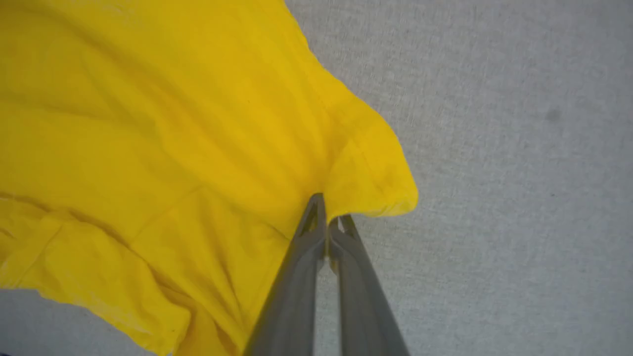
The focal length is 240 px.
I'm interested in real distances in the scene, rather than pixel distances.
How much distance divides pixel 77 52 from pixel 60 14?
0.079 ft

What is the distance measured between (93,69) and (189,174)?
0.264 ft

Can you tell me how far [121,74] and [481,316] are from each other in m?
0.27

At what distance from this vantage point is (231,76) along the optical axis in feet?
0.44

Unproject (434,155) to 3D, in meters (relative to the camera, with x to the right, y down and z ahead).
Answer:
(0.073, -0.013, 0.149)

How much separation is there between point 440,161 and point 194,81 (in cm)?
15.1

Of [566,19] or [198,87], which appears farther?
[566,19]

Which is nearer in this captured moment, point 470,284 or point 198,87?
point 198,87

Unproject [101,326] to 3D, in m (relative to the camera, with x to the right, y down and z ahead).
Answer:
(-0.150, 0.105, 0.161)

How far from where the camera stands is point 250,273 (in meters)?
0.14

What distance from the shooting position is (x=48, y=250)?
0.14 meters

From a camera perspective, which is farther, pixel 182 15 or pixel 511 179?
pixel 511 179

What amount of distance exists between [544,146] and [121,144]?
0.26 m

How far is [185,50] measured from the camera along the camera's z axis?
0.426ft

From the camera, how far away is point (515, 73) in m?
0.15

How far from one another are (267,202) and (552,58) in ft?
0.68

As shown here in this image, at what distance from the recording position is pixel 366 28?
0.483ft

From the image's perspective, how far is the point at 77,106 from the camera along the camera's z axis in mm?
138

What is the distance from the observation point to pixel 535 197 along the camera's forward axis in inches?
6.07

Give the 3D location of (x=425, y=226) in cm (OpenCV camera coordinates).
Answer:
(6.8, 3.1, 15.2)

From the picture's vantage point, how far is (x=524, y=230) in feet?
0.51
